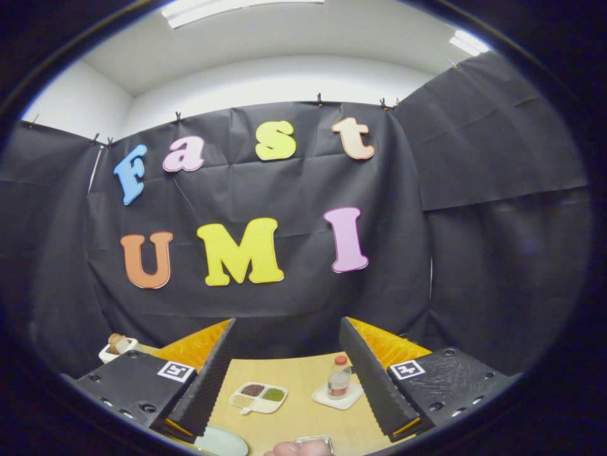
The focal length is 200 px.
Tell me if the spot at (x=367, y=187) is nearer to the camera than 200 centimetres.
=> Yes.
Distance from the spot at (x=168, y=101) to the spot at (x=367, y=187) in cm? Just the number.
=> 142.1
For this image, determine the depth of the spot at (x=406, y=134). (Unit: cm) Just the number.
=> 91.2
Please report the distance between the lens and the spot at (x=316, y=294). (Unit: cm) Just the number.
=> 80.1
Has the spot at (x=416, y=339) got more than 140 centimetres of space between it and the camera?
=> No.
